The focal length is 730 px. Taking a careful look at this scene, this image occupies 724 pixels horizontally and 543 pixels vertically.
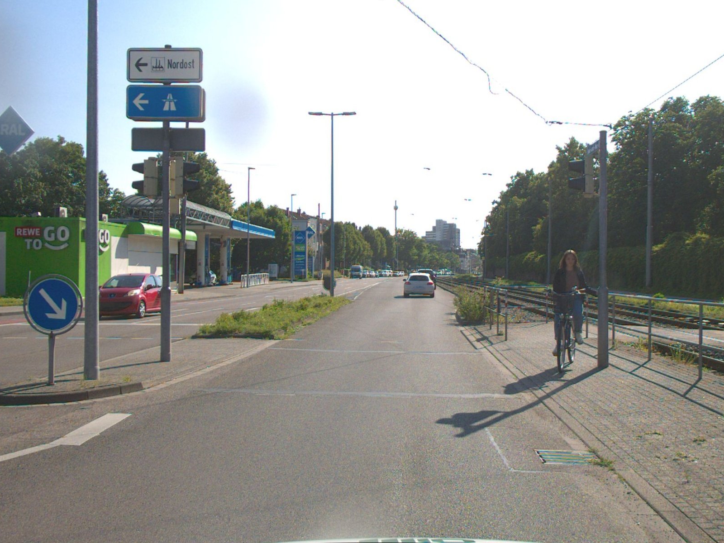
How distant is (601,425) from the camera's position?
721 centimetres

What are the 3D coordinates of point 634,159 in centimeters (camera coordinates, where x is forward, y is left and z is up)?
(6150, -2316, 906)

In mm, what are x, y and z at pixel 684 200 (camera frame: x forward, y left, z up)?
(53643, -23892, 5026)

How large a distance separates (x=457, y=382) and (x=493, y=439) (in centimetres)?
345

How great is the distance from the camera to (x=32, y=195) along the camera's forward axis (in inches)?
2955

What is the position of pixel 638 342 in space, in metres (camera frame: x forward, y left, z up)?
(14.20, -5.42, -1.33)

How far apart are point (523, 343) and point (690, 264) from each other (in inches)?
1124

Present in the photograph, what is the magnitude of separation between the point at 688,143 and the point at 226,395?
2200 inches

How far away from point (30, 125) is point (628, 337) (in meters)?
27.0

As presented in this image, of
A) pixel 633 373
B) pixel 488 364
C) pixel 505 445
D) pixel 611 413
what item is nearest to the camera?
pixel 505 445

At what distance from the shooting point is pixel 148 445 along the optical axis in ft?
20.9

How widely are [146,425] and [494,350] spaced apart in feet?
26.5

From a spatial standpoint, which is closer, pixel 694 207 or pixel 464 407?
pixel 464 407

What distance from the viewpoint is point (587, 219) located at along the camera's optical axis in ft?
251

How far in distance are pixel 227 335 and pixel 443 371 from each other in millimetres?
6493

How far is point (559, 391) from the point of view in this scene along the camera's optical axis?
9.17 m

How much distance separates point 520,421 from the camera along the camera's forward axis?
7.42 metres

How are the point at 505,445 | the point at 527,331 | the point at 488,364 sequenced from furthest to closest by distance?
the point at 527,331
the point at 488,364
the point at 505,445

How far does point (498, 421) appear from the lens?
291 inches

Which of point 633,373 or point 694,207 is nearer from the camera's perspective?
point 633,373

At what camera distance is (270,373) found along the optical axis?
1085 cm

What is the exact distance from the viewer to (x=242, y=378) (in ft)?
33.2

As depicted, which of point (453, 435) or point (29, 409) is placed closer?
point (453, 435)
